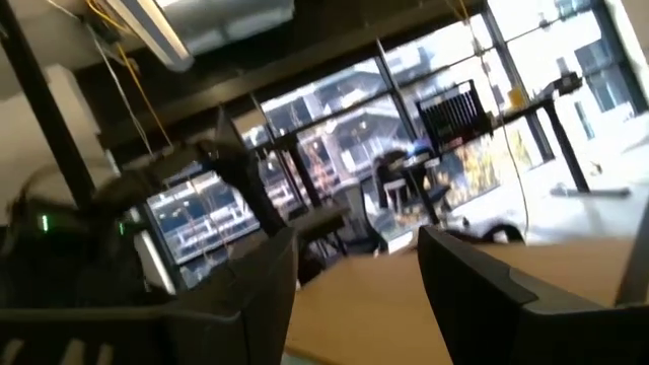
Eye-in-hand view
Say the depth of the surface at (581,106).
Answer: 3806 millimeters
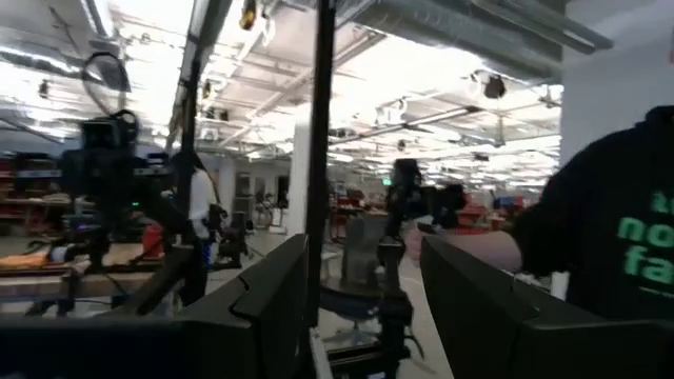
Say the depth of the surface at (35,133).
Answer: 4593 millimeters
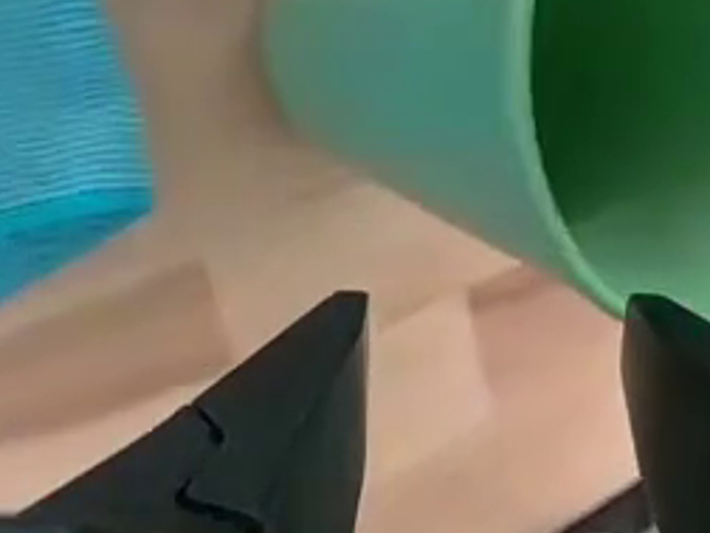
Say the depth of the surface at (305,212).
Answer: 236 millimeters
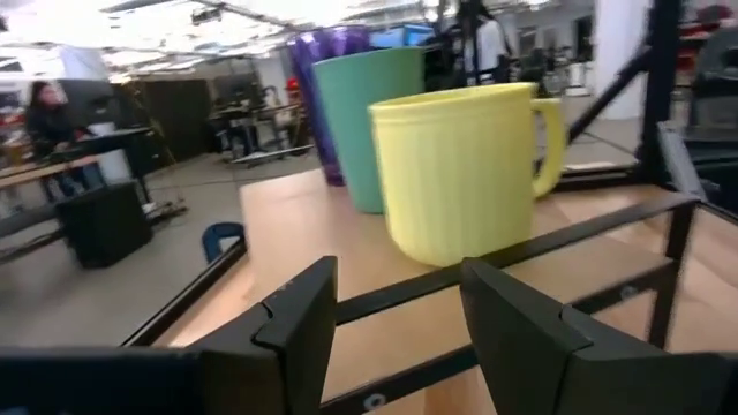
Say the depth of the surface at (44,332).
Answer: 2155 millimeters
